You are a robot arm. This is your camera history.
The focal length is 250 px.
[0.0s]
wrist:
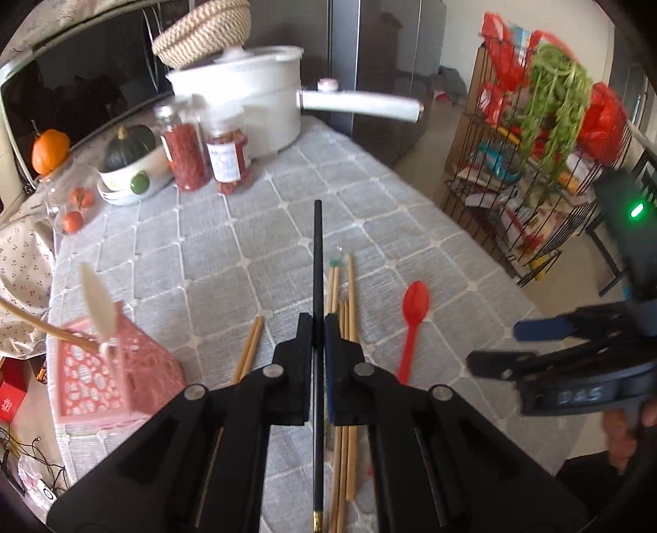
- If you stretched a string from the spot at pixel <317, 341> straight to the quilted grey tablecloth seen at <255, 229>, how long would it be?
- 212 mm
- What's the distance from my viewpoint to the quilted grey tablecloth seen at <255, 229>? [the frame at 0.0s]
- 302 mm
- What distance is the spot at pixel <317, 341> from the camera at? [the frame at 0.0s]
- 120 mm
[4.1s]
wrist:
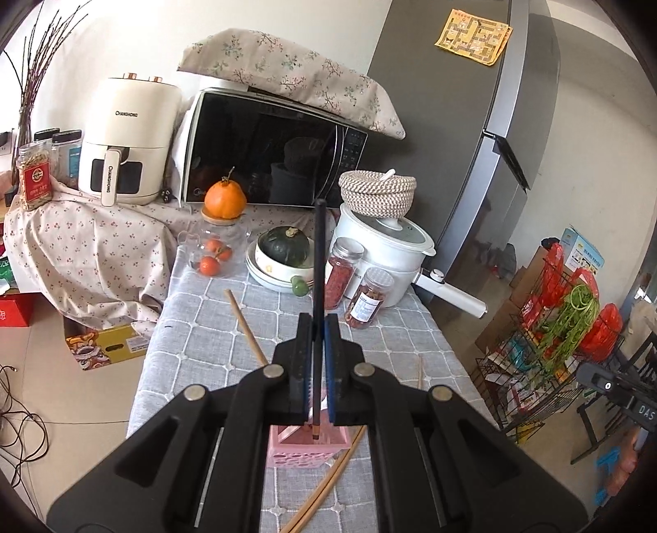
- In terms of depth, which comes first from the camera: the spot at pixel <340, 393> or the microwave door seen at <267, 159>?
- the spot at pixel <340, 393>
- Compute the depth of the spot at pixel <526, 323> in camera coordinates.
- 491 mm
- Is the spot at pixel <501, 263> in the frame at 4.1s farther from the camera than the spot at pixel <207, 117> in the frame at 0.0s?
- yes
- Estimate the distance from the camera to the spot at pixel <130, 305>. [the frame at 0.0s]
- 228 mm
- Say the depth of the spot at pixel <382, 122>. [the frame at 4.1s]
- 588 mm
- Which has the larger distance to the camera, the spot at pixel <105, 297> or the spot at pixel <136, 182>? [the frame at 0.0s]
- the spot at pixel <136, 182>
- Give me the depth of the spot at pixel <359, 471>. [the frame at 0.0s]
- 142 mm
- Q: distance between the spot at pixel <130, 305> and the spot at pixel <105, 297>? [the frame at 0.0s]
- 144 mm
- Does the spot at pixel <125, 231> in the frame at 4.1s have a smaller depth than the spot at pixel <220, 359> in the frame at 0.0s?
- no
